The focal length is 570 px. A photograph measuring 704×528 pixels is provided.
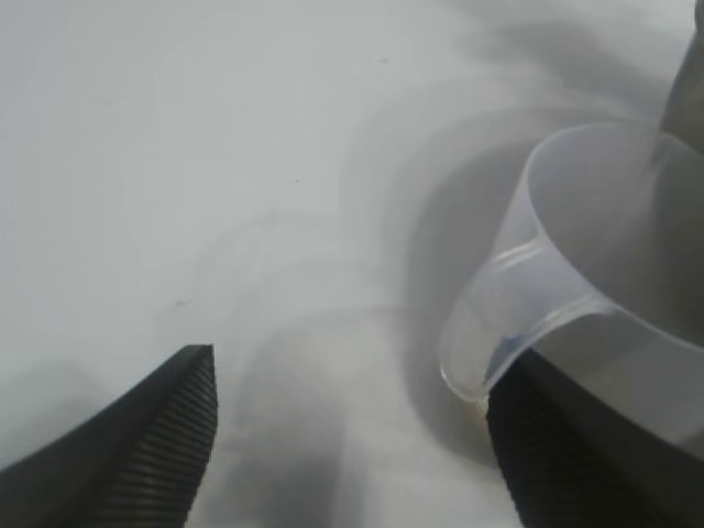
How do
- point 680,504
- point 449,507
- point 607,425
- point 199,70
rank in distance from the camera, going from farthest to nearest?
point 199,70 → point 449,507 → point 607,425 → point 680,504

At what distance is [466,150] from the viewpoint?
0.265m

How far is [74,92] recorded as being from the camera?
24.8cm

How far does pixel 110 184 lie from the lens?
20.5 cm

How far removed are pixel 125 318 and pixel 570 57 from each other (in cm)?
30.4

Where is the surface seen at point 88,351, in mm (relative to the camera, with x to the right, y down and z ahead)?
(-73, 27, 155)

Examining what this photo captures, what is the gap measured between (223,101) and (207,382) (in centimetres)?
17.3

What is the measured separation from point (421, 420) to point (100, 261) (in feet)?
0.356

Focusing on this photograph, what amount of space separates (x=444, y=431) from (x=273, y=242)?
0.281ft

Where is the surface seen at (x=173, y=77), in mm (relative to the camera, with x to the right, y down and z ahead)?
(-87, -81, 268)

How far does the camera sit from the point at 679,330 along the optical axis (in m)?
0.201

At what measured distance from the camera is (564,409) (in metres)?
0.091

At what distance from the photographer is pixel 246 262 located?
189 millimetres

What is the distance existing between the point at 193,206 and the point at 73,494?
145mm

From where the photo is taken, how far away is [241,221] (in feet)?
0.664

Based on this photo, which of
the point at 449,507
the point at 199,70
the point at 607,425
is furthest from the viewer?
the point at 199,70

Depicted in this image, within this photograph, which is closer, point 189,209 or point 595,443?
point 595,443

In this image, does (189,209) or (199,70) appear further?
(199,70)

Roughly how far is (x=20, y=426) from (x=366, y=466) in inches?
3.32

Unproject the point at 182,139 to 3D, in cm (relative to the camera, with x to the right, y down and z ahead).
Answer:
(-7.2, -4.6, 23.3)

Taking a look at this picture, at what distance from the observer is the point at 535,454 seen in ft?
0.328

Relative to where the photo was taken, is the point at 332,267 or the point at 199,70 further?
the point at 199,70

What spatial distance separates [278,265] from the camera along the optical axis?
0.190 m
